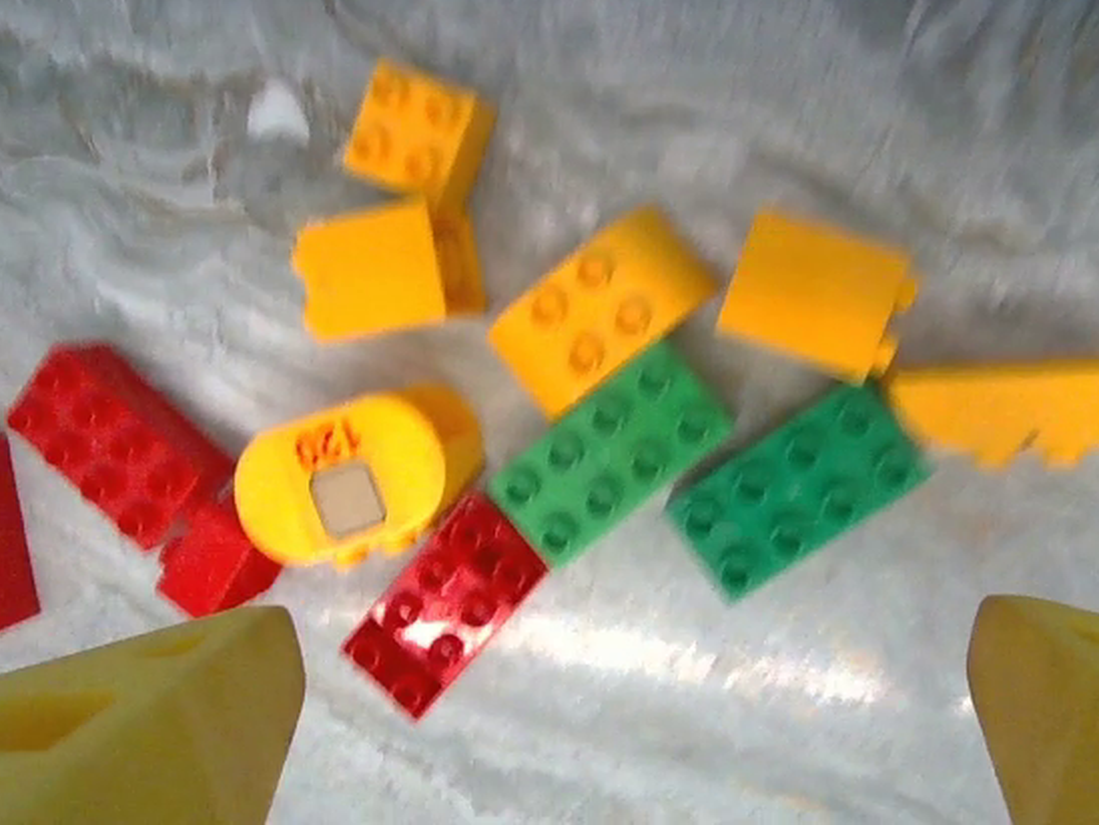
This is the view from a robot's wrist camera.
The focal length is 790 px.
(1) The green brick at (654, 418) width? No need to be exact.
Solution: 3 centimetres.
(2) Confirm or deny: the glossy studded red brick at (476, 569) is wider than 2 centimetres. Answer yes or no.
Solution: Yes.
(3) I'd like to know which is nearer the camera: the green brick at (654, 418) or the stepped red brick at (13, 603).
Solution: The green brick.
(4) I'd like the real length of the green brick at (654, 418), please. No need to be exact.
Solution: 6 centimetres.
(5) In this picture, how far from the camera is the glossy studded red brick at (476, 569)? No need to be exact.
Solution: 22 centimetres.
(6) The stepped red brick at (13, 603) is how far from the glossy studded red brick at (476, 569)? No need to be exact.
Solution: 17 centimetres.
